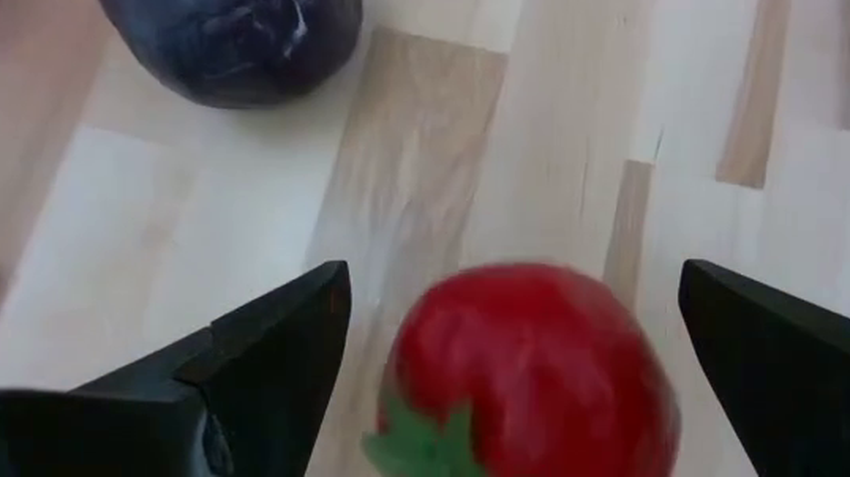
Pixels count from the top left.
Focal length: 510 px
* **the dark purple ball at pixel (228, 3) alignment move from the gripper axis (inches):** 2.7 left / 2.3 up
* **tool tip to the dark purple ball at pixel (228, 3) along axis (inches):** 1.3
